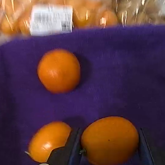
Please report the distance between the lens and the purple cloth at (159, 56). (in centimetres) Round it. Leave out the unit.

23

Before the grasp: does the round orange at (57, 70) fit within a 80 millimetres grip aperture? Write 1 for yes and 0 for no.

1

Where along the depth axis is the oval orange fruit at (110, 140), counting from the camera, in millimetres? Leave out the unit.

108

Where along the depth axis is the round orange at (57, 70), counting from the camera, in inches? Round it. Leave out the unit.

6

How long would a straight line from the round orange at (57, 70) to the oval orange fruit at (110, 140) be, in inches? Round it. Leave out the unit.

3

